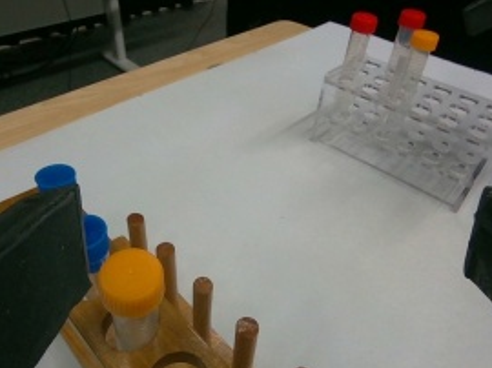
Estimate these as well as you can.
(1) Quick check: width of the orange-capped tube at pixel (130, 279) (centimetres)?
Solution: 1.8 cm
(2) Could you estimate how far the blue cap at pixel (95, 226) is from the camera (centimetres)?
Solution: 14.8 cm
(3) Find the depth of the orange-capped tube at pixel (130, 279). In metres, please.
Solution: 0.126 m
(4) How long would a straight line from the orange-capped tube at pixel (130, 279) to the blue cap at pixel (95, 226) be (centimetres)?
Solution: 3.2 cm
